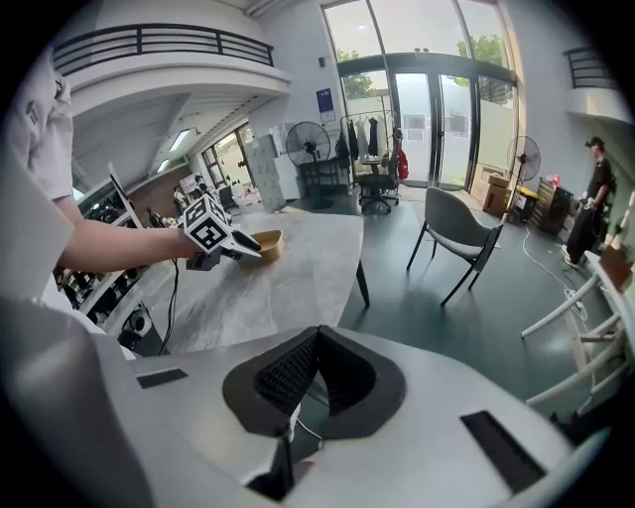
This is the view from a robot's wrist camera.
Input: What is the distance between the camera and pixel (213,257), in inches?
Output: The camera is 11.6 in from pixel (213,257).
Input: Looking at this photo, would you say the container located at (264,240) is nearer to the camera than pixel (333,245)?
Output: No.
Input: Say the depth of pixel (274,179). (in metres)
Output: Somewhere near 3.318 m.
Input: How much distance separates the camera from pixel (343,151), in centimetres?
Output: 266.2 cm or so.
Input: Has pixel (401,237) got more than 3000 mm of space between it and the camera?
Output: No.
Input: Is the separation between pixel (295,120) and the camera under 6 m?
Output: Yes.
